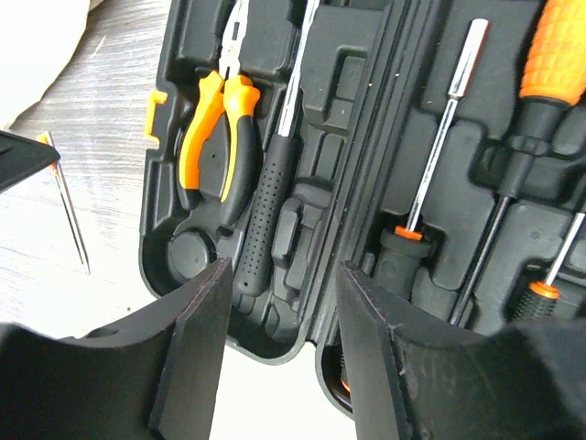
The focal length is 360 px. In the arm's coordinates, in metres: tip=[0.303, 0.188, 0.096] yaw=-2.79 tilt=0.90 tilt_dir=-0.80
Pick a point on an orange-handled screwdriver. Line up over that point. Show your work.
Orange-handled screwdriver: at (554, 77)
Spot straight below the gripper: (329, 250)
Offset right in the image ≈ 0.097 m
Offset up in the image ≈ 0.076 m
Image right, in the arm's axes = (cos(yaw), sin(yaw)) = (cos(-2.79), sin(-2.79)) = (-0.939, -0.344)
Image up, in the arm's axes = (-sin(yaw), cos(yaw)) = (0.344, -0.939)
Move = offset right × image right + offset up × image up = 0.097 × (-0.939, -0.344) + 0.076 × (0.344, -0.939) = (-0.065, -0.105) m
Goal = tip + move = (0.303, 0.188) + (-0.065, -0.105) = (0.238, 0.083) m
Distance to move = √((-0.065)² + (-0.105)²) = 0.123 m
Lined up to begin with (within 0.02 m)? 0.123 ≥ 0.02, so no
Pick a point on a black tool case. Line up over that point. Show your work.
Black tool case: at (381, 57)
Spot straight below the gripper: (329, 250)
Offset right in the image ≈ 0.028 m
Offset up in the image ≈ 0.095 m
Image right, in the arm's axes = (cos(yaw), sin(yaw)) = (cos(-2.79), sin(-2.79)) = (-0.939, -0.344)
Image up, in the arm's axes = (-sin(yaw), cos(yaw)) = (0.344, -0.939)
Move = offset right × image right + offset up × image up = 0.028 × (-0.939, -0.344) + 0.095 × (0.344, -0.939) = (0.006, -0.099) m
Goal = tip + move = (0.303, 0.188) + (0.006, -0.099) = (0.309, 0.089) m
Distance to move = √(0.006² + (-0.099)²) = 0.099 m
Lined up to begin with (within 0.02 m)? 0.099 ≥ 0.02, so no
